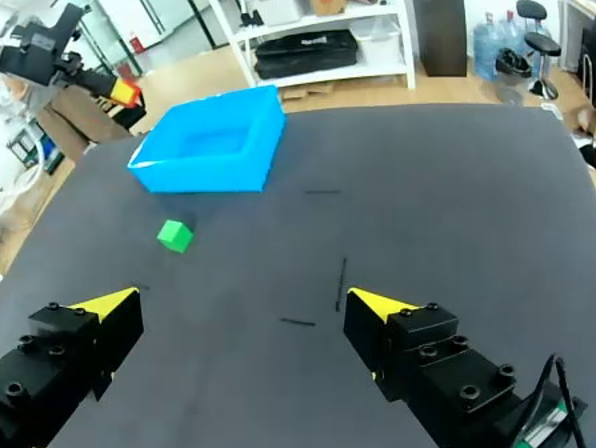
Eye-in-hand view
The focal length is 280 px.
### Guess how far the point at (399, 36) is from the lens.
1349 mm

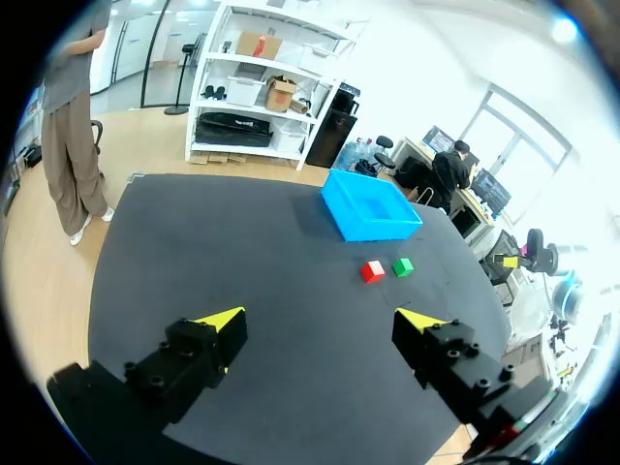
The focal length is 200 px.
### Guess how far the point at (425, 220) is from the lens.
688 mm

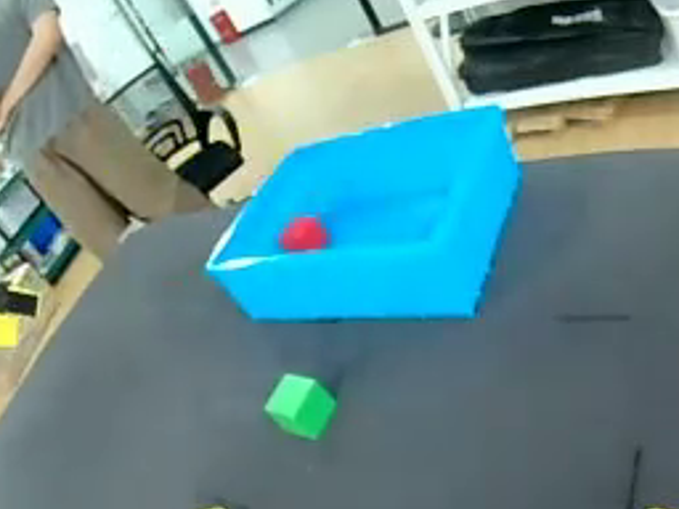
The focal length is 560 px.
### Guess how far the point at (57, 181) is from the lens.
1594 mm

